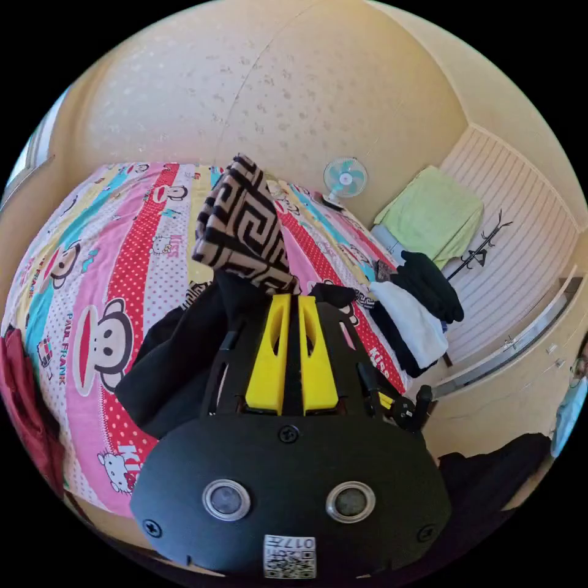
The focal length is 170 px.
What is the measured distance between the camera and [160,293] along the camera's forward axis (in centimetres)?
32.7

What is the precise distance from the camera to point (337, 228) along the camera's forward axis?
1053mm

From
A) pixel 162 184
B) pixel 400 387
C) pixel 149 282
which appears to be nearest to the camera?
pixel 149 282

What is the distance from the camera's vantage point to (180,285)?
364 mm

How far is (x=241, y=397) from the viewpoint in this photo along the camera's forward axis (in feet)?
0.204

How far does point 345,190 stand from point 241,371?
1.546 metres

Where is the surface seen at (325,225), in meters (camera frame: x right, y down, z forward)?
(0.183, -0.458, 0.999)

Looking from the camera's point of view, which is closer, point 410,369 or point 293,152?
point 410,369

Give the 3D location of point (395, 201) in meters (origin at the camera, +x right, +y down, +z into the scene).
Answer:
(1.280, -1.263, 1.795)

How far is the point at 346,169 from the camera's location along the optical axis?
1.088 meters

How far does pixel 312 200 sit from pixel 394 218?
1.273 m

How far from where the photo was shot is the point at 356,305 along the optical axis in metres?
0.616

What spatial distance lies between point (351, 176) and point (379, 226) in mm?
1106

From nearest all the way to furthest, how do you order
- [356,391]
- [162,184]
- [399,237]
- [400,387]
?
[356,391]
[400,387]
[162,184]
[399,237]

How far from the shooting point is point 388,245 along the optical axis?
75.82 inches

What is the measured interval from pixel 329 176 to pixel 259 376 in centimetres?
155.2

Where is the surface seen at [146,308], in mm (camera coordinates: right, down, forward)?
(-324, 19, 290)

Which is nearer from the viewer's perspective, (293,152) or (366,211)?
(293,152)

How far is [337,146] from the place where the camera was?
1114 millimetres

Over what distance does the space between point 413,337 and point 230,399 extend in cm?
60.2

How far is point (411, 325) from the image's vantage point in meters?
0.500

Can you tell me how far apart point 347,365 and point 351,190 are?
152.9cm

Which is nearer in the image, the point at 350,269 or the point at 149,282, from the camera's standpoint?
the point at 149,282
